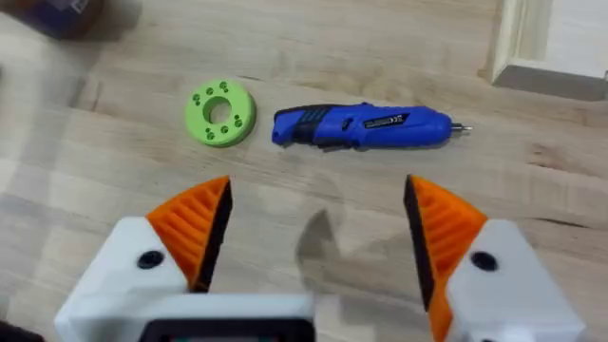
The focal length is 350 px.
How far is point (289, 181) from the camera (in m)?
0.429
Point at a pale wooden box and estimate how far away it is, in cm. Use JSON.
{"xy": [551, 39], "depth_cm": 37.1}
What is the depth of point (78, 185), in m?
0.467
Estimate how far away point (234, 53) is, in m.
0.477
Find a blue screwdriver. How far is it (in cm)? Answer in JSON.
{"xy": [361, 125], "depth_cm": 38.7}
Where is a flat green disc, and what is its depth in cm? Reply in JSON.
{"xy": [219, 113], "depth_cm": 45.8}
